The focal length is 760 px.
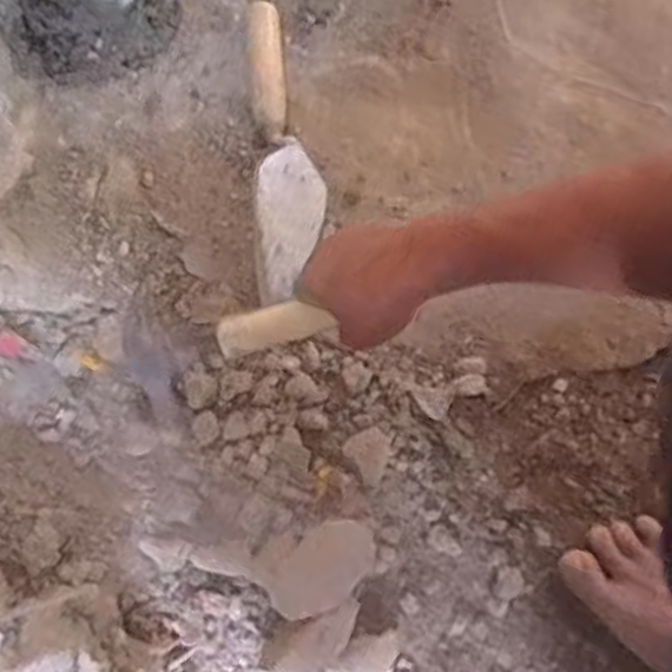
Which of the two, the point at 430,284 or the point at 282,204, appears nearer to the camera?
the point at 430,284

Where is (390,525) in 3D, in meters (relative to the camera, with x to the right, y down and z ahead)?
(0.044, 0.151, 0.621)

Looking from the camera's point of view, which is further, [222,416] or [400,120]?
[400,120]

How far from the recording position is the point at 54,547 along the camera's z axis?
54.5 cm

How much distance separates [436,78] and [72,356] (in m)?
0.407

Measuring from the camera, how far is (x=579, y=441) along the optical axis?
0.638 m

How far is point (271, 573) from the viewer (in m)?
0.570

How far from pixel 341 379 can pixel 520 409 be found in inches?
5.93

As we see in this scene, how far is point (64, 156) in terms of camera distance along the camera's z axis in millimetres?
622

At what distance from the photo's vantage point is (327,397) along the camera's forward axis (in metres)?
0.632

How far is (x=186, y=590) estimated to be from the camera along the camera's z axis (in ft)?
1.899

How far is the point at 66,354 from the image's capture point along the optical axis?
598mm

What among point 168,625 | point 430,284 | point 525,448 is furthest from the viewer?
point 525,448

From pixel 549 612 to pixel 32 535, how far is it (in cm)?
39.9

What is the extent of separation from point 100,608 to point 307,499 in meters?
0.167

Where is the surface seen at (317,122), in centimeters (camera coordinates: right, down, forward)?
(-1.7, -19.5, 67.7)

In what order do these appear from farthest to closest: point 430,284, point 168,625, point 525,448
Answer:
point 525,448
point 168,625
point 430,284

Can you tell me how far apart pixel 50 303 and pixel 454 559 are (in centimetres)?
38.2

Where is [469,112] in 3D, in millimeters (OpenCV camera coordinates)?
(123, -205, 685)

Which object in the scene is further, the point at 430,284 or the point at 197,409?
the point at 197,409

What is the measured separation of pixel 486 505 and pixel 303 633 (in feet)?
0.584

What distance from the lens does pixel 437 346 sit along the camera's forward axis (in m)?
0.650

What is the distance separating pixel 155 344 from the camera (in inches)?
23.47
